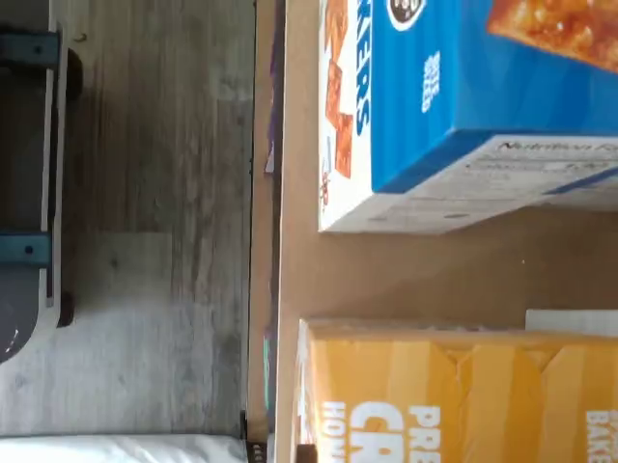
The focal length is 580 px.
Prompt: Say which is more distant from the camera: the tan board located at <406, 275> or point <264, 275>.
Response: Point <264, 275>

